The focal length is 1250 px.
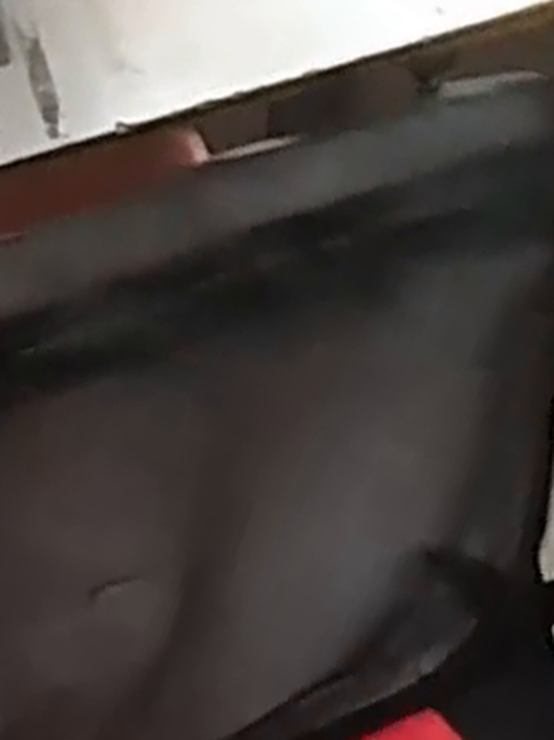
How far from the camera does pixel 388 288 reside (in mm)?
523

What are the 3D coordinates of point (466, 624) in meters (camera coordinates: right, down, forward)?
(0.085, 0.114, 0.561)

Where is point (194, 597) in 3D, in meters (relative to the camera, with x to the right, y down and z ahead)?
(-0.034, 0.093, 0.510)

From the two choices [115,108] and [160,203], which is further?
[115,108]

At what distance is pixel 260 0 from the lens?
0.570 meters

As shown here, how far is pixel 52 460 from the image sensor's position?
18.77 inches

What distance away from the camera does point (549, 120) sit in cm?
52.7

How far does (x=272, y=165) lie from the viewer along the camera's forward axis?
0.506 meters

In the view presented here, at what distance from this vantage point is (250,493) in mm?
515

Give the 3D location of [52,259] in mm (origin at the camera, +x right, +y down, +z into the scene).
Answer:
(-82, -40, 462)

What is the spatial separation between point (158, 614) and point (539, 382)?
195 mm

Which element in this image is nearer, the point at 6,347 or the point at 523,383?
the point at 6,347

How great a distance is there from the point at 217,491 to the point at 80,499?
58 millimetres

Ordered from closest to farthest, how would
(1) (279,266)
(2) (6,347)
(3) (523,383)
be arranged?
(2) (6,347)
(1) (279,266)
(3) (523,383)

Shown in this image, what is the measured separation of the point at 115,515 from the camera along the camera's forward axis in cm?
49.2

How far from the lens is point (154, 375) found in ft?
1.614

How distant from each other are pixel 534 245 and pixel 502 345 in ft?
0.137

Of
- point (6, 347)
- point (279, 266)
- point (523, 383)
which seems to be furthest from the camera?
point (523, 383)

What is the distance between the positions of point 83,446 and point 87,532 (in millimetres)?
35

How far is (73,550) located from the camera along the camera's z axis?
1.593 ft

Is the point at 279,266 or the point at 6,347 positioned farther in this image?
the point at 279,266

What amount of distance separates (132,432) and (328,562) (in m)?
0.104

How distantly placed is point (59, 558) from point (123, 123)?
18.6 centimetres
